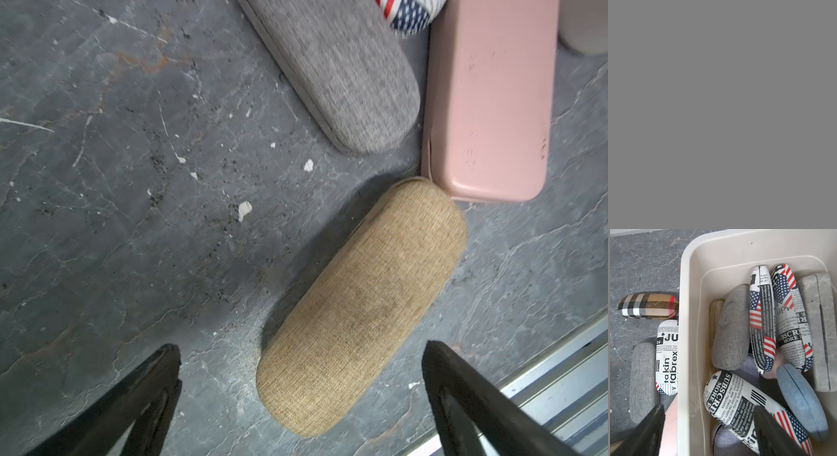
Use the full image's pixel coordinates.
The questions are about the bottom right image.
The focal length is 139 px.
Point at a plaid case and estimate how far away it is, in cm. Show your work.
Pixel: (649, 306)
Edge pixels: (648, 319), (648, 291)
Span in the image = 319 - 291 = 28 px
True span ≈ 6.8 cm
Distance = focal length · true span / span in the image = 139 · 6.8 / 28 = 33.8 cm
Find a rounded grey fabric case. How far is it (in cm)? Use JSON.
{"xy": [731, 330], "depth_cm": 21.3}
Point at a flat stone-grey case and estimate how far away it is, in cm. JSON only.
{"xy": [821, 332], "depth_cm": 19.5}
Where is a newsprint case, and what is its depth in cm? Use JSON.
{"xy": [739, 405], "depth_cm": 17.3}
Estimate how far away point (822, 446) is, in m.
0.215
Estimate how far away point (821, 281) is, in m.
0.193
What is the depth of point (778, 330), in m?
0.220
